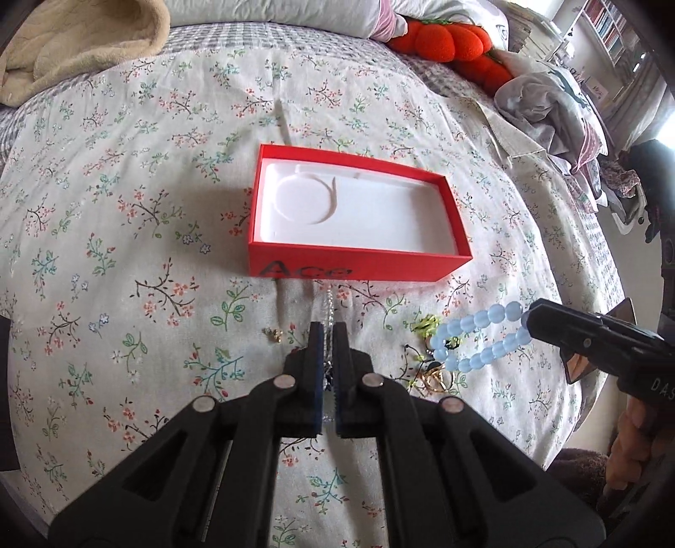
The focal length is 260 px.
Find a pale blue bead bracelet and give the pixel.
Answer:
[481, 332]

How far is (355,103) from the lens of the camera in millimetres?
350

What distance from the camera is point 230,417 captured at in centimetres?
6.6

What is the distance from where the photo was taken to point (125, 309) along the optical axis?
0.154 metres

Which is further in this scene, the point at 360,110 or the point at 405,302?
the point at 360,110

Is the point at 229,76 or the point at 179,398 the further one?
the point at 229,76

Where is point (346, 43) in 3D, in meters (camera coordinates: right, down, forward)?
(0.046, -0.512, 0.435)

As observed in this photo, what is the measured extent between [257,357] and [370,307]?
0.097m

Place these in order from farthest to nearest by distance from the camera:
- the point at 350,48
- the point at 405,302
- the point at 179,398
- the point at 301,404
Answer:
1. the point at 350,48
2. the point at 405,302
3. the point at 179,398
4. the point at 301,404

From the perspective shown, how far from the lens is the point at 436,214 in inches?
8.78

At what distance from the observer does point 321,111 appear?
0.327 m

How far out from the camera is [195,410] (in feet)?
0.202

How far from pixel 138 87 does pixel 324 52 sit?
32.5cm

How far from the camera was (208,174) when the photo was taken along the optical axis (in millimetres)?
222

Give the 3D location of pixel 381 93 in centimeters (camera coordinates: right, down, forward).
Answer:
(9.2, -28.8, 35.9)

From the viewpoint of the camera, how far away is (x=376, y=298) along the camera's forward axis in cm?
21.5

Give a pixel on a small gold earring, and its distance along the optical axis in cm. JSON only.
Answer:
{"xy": [274, 334], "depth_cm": 19.1}

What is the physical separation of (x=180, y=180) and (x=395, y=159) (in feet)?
0.819

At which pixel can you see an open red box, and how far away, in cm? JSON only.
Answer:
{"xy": [359, 263], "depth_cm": 18.6}

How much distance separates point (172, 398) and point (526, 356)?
0.365 m
